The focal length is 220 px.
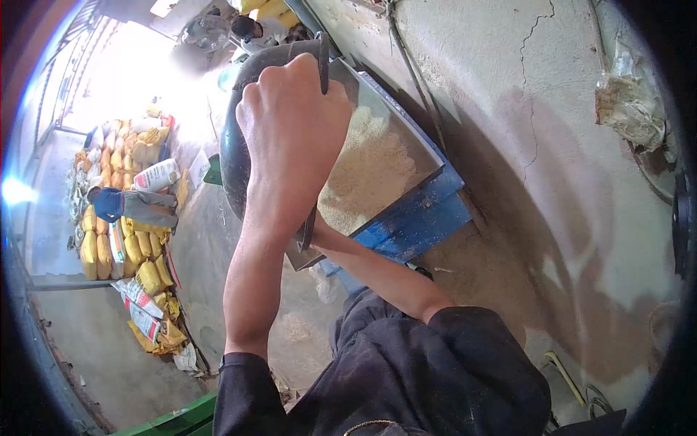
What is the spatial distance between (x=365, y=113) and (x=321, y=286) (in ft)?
4.574

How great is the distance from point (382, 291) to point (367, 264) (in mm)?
59

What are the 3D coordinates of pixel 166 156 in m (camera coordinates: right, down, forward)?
(-3.122, -1.136, 2.694)

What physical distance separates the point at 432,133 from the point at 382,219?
0.710 metres

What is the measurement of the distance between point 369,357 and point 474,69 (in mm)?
738

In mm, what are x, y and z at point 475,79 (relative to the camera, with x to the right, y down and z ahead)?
(377, -428, 483)

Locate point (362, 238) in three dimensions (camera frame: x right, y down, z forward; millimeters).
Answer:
(43, 52, 783)

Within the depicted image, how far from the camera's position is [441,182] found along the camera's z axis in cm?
68.5

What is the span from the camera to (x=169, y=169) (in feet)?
8.237

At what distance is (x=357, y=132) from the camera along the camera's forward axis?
603 millimetres

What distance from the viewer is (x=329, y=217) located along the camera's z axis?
1.927 feet

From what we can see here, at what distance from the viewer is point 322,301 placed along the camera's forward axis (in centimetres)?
168.9

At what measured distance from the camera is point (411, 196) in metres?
0.714

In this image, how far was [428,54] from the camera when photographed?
587mm

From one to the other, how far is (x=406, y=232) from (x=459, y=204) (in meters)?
0.203

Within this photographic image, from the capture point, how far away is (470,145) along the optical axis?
91.5 cm

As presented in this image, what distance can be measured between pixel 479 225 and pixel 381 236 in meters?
0.918

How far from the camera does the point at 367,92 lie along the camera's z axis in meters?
0.579
